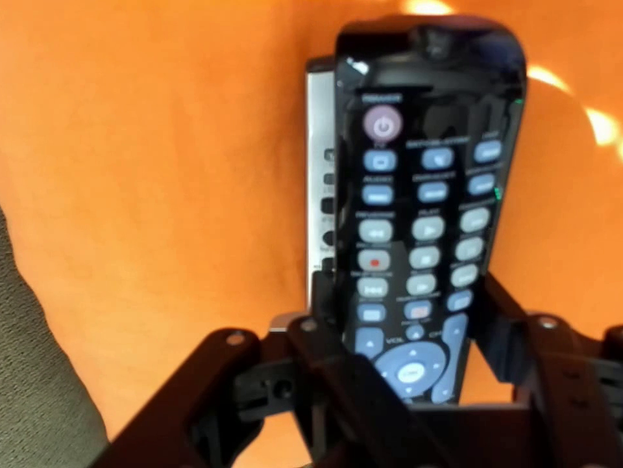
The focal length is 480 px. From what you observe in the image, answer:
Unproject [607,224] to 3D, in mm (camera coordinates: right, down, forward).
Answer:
(123, -4, 198)

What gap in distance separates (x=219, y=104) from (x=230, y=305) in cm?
8.4

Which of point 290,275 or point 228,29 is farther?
point 290,275

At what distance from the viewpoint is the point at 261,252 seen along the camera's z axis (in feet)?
0.617

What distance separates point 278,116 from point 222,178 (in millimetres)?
30

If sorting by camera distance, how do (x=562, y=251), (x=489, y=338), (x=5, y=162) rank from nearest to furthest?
(x=489, y=338), (x=5, y=162), (x=562, y=251)

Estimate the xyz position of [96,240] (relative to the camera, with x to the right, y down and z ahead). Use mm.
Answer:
(-83, 3, 185)

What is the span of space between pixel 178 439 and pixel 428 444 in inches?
1.72

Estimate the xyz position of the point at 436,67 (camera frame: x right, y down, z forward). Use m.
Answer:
(0.029, -0.039, 0.112)

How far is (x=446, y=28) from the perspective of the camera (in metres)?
0.113

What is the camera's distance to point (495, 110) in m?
0.119

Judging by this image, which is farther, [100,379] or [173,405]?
[100,379]

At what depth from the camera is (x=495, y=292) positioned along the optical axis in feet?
0.479

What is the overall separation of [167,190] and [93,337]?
87 millimetres

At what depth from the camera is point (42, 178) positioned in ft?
0.569

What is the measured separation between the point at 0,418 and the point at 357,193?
0.986 feet

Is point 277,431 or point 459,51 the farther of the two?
point 277,431

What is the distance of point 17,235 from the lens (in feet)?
0.627

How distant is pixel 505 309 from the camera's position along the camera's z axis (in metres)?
0.136

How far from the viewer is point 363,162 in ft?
0.395

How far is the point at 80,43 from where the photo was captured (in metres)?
0.151

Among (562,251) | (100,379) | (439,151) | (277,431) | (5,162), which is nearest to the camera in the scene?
(439,151)

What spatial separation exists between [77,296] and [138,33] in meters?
0.113
